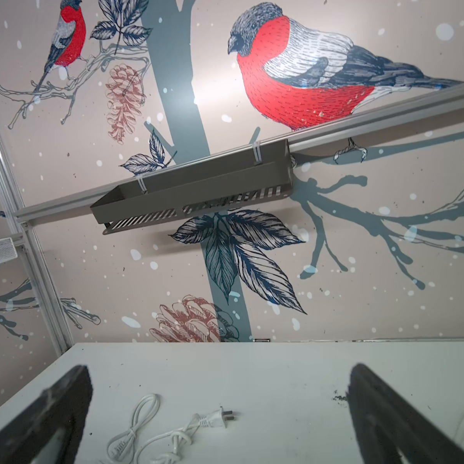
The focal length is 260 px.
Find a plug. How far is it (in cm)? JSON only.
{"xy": [214, 419], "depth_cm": 43.8}
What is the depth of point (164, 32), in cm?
57.5
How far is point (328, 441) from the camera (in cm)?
37.8
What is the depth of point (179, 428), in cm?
45.8
